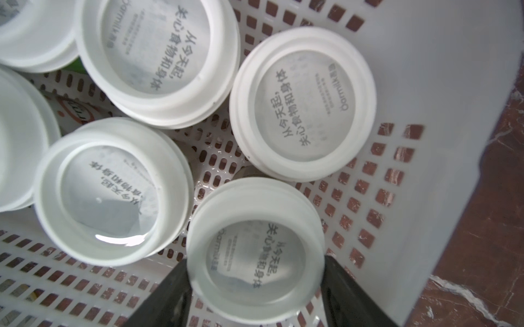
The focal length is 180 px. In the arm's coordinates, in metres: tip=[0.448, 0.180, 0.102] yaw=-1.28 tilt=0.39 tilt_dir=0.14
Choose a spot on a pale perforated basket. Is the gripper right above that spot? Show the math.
Pale perforated basket: pixel (439, 85)
Where the gripper would land: (258, 265)
Error right in the image ≈ 0.075 m
Error up in the image ≈ 0.083 m
Image right, in the arm's axes = (cos(yaw), sin(yaw)) = (cos(-1.28), sin(-1.28)) = (0.287, -0.958)
Image up, in the arm's axes = (-sin(yaw), cos(yaw)) = (0.958, 0.287)
Move = error right × image right + error up × image up = 0.075 × (0.287, -0.958) + 0.083 × (0.958, 0.287) = (0.101, -0.048) m
Target = tip + move = (0.448, 0.180) + (0.101, -0.048) = (0.549, 0.132) m
Length of the move = √(0.101² + (-0.048)²) = 0.112 m
Lined up (within 0.02 m)? 0.112 ≥ 0.02, so no
